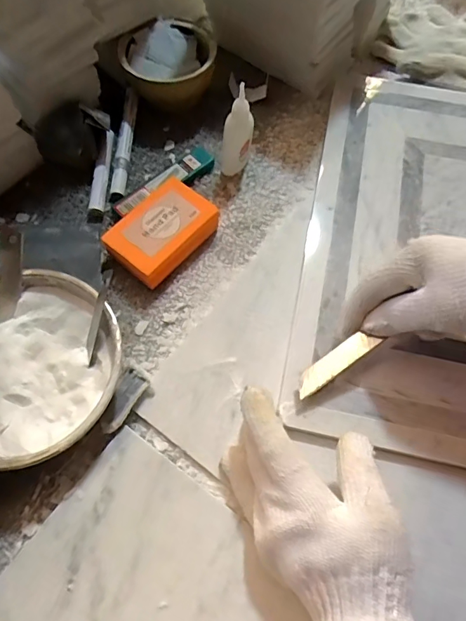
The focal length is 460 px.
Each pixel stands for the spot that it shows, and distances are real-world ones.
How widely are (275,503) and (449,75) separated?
491mm

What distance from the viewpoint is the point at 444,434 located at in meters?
0.35

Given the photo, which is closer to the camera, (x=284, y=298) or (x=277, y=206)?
(x=284, y=298)

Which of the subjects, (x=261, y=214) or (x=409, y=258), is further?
(x=261, y=214)

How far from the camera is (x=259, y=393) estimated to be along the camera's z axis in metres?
0.31

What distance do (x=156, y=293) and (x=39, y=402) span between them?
0.14 metres

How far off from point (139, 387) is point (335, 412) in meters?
0.15

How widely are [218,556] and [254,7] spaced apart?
515 mm

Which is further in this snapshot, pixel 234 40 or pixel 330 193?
pixel 234 40

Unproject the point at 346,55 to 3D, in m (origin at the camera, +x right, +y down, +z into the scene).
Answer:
(0.133, -0.299, 0.536)

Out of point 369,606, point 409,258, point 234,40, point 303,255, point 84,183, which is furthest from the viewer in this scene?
point 234,40

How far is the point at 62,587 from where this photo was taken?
1.018 feet

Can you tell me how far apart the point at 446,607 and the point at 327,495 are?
0.13 m

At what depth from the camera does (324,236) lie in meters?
0.42

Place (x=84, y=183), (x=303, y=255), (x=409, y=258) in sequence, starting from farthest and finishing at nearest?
(x=84, y=183) → (x=303, y=255) → (x=409, y=258)

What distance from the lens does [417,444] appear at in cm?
34.6

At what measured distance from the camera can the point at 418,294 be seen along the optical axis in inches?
12.24

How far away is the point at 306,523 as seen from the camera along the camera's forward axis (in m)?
0.27

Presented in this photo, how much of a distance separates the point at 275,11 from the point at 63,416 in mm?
435

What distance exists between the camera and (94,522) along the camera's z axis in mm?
327

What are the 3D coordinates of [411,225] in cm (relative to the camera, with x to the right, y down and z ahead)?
(16.8, -8.0, 43.1)

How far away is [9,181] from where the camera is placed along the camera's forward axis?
0.43 metres

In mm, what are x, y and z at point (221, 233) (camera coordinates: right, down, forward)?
(-11, -74, 445)
